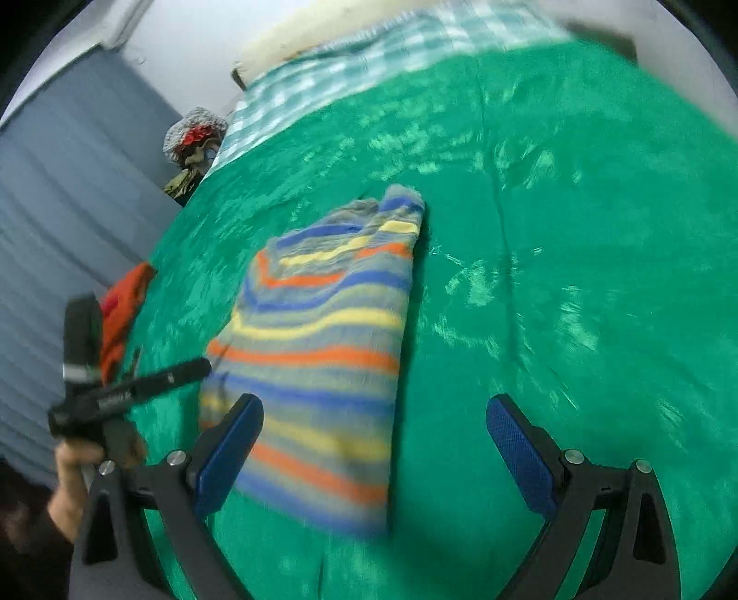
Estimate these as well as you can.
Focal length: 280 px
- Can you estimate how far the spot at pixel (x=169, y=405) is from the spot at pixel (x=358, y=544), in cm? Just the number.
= 32.1
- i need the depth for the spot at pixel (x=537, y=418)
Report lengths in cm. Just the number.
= 12.0
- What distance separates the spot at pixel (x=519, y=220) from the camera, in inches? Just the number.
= 7.0
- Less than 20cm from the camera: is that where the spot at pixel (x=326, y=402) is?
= Yes.
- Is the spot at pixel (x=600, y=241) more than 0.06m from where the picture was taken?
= Yes.
